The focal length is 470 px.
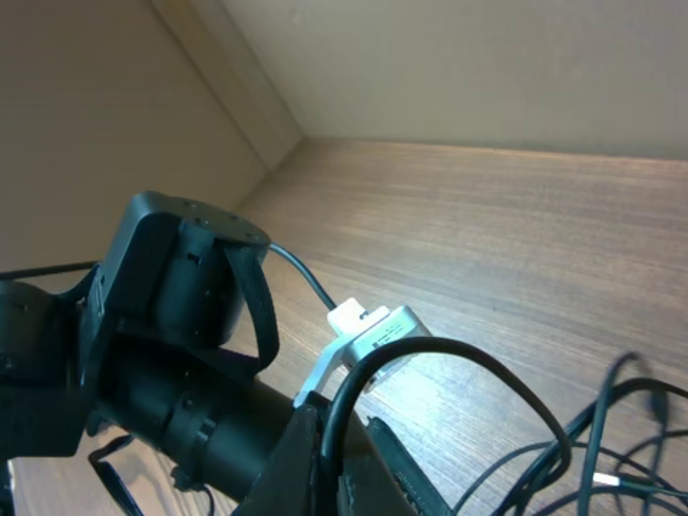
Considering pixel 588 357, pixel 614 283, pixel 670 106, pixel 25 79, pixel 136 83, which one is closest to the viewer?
pixel 588 357

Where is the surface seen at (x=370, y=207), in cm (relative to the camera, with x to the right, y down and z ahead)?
(3.9, -7.6, 70.0)

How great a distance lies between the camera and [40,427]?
0.623 ft

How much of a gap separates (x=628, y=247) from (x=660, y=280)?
0.154ft

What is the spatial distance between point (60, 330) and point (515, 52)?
1.713 feet

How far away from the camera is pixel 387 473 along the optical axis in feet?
0.217

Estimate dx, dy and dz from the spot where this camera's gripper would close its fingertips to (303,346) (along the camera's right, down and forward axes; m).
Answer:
(-0.047, 0.074, 0.477)

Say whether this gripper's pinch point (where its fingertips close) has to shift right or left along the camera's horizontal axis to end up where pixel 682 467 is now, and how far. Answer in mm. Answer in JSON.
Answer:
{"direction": "right", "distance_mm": 233}

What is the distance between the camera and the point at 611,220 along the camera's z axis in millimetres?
482

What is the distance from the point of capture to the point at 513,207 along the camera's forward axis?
1.837 ft

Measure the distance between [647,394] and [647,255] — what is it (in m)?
0.140

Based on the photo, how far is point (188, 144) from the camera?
827 millimetres

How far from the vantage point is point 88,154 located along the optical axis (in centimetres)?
72.5

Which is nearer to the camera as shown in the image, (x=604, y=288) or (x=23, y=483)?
(x=604, y=288)

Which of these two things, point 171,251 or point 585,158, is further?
point 585,158

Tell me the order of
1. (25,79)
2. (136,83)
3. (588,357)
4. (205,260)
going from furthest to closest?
(136,83) > (25,79) > (588,357) > (205,260)

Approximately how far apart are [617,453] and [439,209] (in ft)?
1.164

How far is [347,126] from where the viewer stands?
861mm

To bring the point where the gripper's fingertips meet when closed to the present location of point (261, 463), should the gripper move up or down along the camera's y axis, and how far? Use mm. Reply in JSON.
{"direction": "down", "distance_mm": 60}

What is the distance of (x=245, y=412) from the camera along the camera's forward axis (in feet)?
0.726

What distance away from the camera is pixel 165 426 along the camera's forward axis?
0.218m

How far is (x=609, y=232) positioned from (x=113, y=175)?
71.5 centimetres

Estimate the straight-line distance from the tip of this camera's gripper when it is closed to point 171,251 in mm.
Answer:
146

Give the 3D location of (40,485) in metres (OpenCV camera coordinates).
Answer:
(-0.431, 0.323, 0.640)

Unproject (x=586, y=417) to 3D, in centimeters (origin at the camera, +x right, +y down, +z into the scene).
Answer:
(18.9, 12.5, 36.7)

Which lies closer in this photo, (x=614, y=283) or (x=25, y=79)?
(x=614, y=283)

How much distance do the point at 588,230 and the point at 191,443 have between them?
1.440 feet
